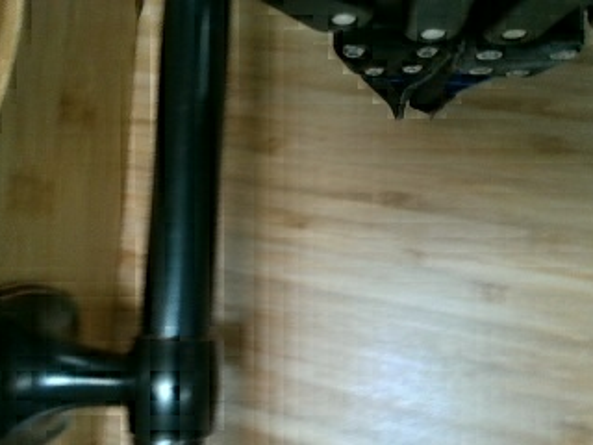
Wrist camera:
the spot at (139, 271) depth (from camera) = 9.5 in
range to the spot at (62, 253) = 8.0 in
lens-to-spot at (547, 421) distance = 8.0 in
